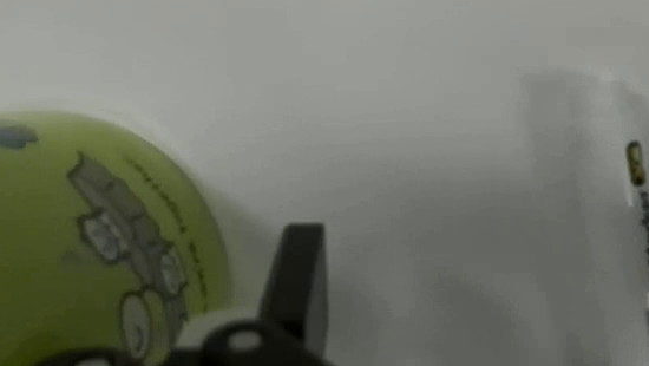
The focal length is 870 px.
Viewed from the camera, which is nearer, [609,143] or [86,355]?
[86,355]

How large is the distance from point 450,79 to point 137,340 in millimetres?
85

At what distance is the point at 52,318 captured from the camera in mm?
138

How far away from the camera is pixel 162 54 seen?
19.9 cm

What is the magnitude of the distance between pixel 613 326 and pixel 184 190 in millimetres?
99

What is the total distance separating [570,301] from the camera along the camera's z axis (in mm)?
191

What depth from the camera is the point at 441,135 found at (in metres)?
0.19

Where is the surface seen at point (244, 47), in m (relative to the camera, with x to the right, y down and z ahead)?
(-0.018, -0.030, 0.195)

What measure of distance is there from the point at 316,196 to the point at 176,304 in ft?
0.14

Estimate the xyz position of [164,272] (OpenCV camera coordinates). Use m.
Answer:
(-0.031, 0.017, 0.174)

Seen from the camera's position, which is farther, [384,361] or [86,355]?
[384,361]

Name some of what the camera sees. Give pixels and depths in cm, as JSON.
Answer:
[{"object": "mug", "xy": [19, 243], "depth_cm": 14.1}, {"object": "pen", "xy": [634, 268], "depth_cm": 17.6}]

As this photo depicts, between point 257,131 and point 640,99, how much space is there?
3.34 inches

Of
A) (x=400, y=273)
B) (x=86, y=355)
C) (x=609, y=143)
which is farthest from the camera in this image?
(x=400, y=273)

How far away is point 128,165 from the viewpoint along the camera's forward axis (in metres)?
0.18

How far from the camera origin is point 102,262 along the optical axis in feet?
0.51

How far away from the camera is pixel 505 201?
190 millimetres

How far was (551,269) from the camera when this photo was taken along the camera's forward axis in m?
0.19
